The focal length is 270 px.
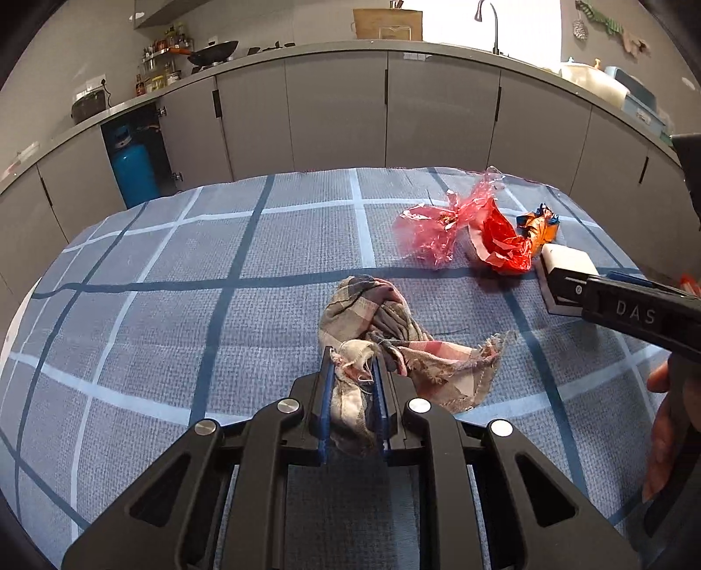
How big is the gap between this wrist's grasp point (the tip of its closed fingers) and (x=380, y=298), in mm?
35

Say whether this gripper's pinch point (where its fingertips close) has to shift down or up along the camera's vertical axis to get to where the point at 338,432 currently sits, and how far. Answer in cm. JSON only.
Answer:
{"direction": "down", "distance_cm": 2.1}

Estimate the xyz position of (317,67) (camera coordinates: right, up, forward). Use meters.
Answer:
(-0.132, 0.880, 0.807)

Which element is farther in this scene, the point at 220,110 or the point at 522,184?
the point at 220,110

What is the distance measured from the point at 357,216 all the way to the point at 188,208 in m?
0.216

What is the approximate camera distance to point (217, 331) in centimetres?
16.1

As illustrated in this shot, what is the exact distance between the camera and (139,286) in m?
0.192

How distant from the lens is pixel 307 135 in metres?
1.046

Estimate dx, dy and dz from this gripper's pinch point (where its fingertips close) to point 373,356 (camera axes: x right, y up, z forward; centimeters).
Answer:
(1.0, 0.7, -2.1)

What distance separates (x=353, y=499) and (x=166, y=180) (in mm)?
1907

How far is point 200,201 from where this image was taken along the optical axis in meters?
0.293

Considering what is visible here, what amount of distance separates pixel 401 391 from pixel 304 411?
0.109 feet

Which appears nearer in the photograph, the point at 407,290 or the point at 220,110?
the point at 407,290

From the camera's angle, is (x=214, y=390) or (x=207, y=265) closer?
(x=214, y=390)

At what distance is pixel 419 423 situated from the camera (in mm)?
71

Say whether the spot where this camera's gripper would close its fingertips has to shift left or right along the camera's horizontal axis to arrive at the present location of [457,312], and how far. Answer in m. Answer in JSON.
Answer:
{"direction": "right", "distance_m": 0.069}

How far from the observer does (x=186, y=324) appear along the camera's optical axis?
0.540 feet

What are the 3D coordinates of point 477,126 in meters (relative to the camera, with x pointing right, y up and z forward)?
(0.488, 0.624, 0.826)

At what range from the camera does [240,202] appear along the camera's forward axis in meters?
0.282

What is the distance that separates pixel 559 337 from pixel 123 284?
37.6 centimetres

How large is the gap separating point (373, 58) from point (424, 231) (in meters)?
0.996

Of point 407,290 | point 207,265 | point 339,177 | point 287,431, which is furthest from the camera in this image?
point 339,177

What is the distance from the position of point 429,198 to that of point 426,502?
274mm

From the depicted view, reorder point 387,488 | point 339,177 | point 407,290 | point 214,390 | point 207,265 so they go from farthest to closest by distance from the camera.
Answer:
point 339,177, point 207,265, point 407,290, point 214,390, point 387,488

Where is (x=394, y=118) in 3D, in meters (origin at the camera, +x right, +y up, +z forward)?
(0.173, 0.668, 0.907)

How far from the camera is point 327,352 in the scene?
0.115 m

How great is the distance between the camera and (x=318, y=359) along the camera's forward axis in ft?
0.480
